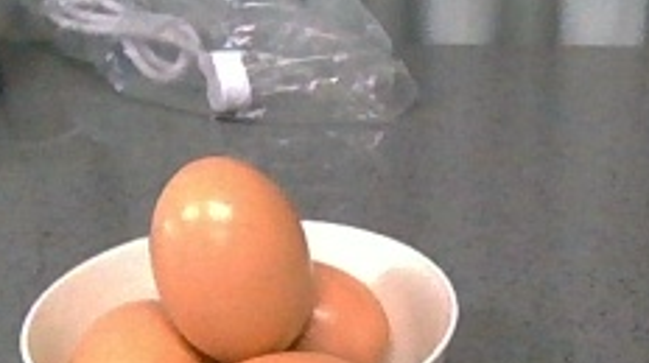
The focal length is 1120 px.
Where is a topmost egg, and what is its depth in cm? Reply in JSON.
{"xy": [227, 244], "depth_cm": 29.1}
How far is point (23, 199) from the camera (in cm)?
49.8
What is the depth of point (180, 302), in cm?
29.7
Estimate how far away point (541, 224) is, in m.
0.48
